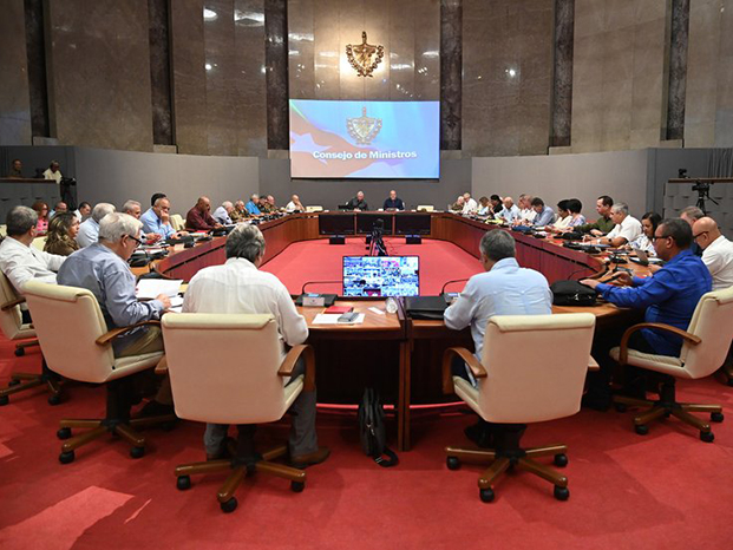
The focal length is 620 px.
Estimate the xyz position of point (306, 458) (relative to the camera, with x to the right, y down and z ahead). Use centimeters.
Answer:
(-27, 81, 275)

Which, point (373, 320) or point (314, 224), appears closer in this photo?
point (373, 320)

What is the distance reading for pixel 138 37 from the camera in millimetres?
13103

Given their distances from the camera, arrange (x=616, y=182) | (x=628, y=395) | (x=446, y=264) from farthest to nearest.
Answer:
(x=616, y=182)
(x=446, y=264)
(x=628, y=395)

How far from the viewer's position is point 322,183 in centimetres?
1530

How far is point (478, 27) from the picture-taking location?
49.5ft

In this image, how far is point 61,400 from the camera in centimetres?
361

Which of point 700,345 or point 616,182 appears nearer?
point 700,345

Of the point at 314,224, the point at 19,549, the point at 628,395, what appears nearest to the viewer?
the point at 19,549

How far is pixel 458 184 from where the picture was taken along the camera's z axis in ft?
50.5

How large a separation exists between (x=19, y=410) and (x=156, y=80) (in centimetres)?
1200

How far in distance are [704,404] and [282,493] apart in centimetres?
236

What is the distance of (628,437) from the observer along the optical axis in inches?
120

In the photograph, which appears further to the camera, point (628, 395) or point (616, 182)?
point (616, 182)

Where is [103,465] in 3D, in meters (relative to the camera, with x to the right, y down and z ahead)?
(-1.18, 0.85, 2.80)

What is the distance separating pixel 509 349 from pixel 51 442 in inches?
89.7

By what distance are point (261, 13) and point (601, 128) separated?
8.38 metres

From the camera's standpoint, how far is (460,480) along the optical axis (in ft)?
8.56

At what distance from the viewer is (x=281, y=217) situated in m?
11.7

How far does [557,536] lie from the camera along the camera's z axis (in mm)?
2197

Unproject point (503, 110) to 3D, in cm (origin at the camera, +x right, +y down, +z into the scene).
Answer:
(335, -402, 1506)

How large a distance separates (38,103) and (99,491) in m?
11.2

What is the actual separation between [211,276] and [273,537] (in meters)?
1.02
